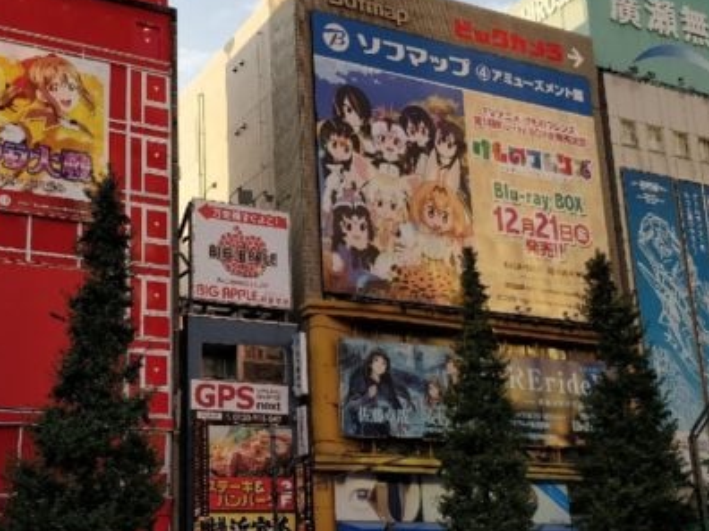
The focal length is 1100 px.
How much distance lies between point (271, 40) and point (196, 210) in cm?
1109

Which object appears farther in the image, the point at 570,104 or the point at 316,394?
the point at 570,104

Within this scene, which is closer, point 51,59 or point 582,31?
point 51,59

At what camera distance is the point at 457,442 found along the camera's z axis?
118 ft

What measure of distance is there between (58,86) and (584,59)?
92.2 feet

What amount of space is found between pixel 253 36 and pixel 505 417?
25.5 meters

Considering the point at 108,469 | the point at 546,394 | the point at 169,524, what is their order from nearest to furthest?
the point at 108,469, the point at 169,524, the point at 546,394

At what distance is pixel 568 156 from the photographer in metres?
54.4

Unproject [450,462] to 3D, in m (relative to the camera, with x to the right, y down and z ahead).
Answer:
(3.11, 6.41, 35.83)

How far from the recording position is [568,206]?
5337 centimetres

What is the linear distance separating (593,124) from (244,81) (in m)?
17.6

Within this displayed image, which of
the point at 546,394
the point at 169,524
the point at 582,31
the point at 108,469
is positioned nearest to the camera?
the point at 108,469

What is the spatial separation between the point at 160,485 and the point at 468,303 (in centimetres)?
1334

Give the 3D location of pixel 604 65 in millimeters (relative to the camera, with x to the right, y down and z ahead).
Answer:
(13189, -10584, 59166)

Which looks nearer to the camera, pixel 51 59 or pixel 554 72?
pixel 51 59

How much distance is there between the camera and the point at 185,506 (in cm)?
4073

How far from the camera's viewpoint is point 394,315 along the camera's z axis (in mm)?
46311

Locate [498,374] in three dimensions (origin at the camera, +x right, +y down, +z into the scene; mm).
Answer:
(4943, 3754, 37942)

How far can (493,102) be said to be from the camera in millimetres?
52701

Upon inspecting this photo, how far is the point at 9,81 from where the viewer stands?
134 feet

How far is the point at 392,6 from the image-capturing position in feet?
170

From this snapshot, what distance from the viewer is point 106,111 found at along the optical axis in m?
42.9

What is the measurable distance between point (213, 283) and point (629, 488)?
17.7m
